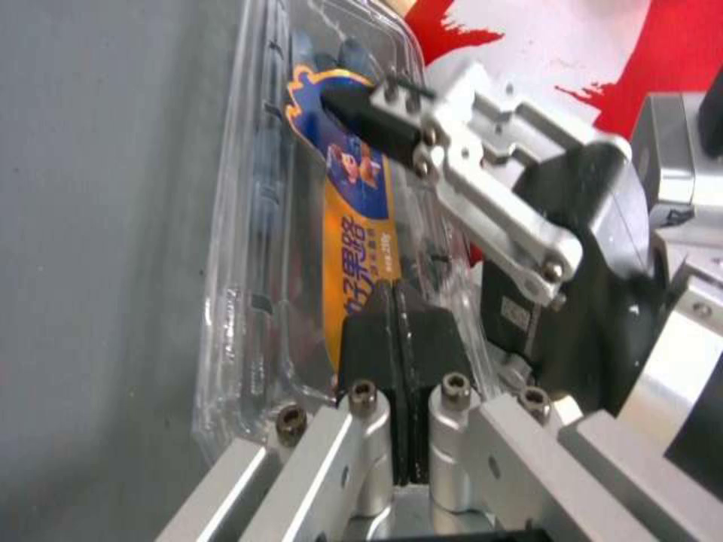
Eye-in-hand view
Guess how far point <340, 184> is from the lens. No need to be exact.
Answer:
around 16 cm
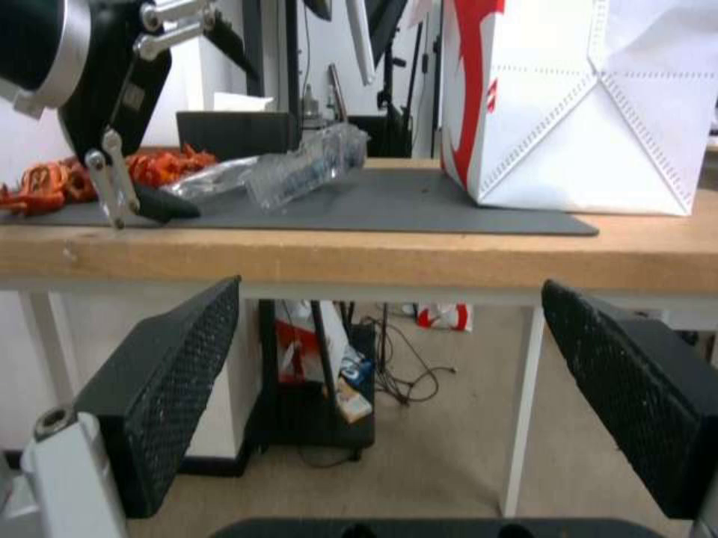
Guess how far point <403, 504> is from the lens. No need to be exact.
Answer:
around 105 cm
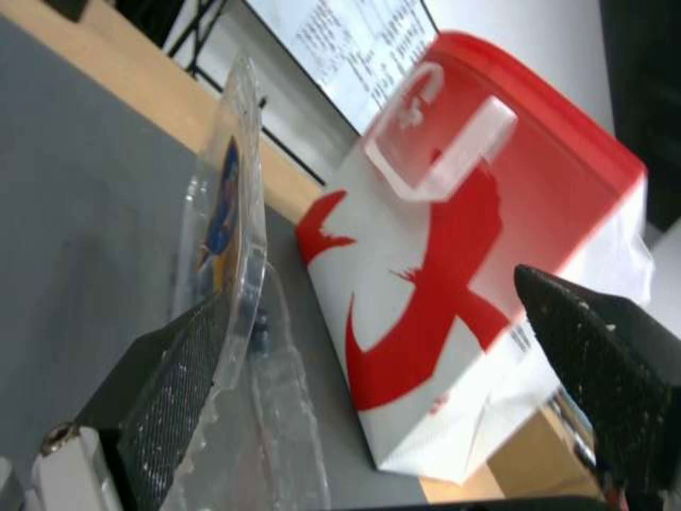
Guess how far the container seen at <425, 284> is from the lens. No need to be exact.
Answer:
around 32 cm
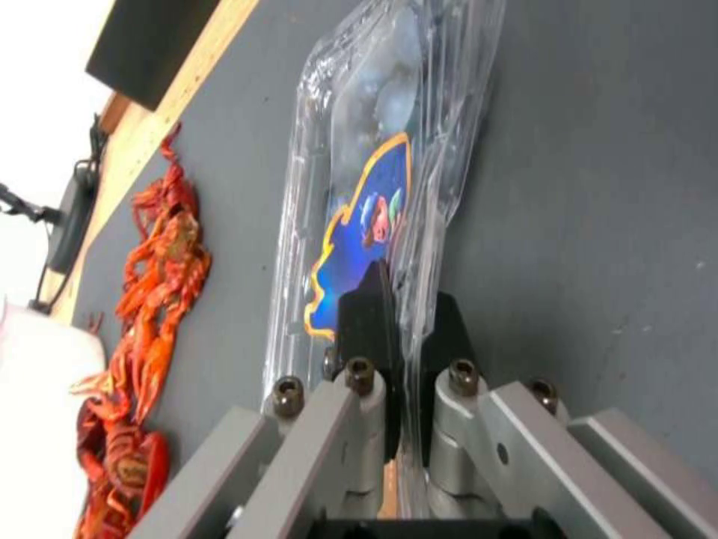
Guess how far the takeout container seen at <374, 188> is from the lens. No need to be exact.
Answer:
around 14 cm
